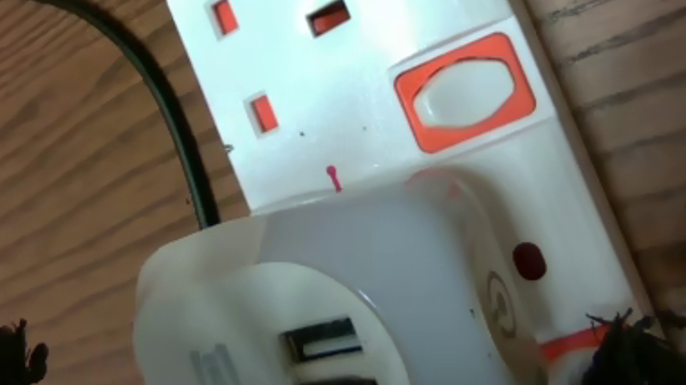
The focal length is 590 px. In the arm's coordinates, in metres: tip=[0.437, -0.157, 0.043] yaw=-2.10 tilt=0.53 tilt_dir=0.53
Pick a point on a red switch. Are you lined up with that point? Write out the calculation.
Red switch: pixel (466, 91)
Where the gripper would land: (311, 355)
Gap right in the image ≈ 0.017 m
Gap up in the image ≈ 0.041 m
Image right, in the arm's axes = (cos(yaw), sin(yaw)) = (cos(-2.10), sin(-2.10)) = (-0.505, -0.863)
Image up, in the arm's axes = (-sin(yaw), cos(yaw)) = (0.863, -0.505)
Move = gap right * image right + gap up * image up = 0.017 * (-0.505, -0.863) + 0.041 * (0.863, -0.505) = (0.027, -0.035) m
New position = tip + move = (0.437, -0.157) + (0.027, -0.035) = (0.464, -0.192) m
Length of the move = sqrt(0.027^2 + (-0.035)^2) = 0.044 m
Lined up (within 0.02 m)? 0.044 >= 0.02, so no
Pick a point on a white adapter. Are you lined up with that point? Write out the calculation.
White adapter: pixel (336, 324)
Where the gripper would land: (311, 355)
Gap right in the image ≈ 0.008 m
Gap up in the image ≈ 0.012 m
Image right, in the arm's axes = (cos(yaw), sin(yaw)) = (cos(-2.10), sin(-2.10)) = (-0.505, -0.863)
Image up, in the arm's axes = (-sin(yaw), cos(yaw)) = (0.863, -0.505)
Move = gap right * image right + gap up * image up = 0.008 * (-0.505, -0.863) + 0.012 * (0.863, -0.505) = (0.006, -0.013) m
New position = tip + move = (0.437, -0.157) + (0.006, -0.013) = (0.443, -0.170) m
Length of the move = sqrt(0.006^2 + (-0.013)^2) = 0.014 m
Lined up (within 0.02 m)? 0.014 < 0.02, so yes
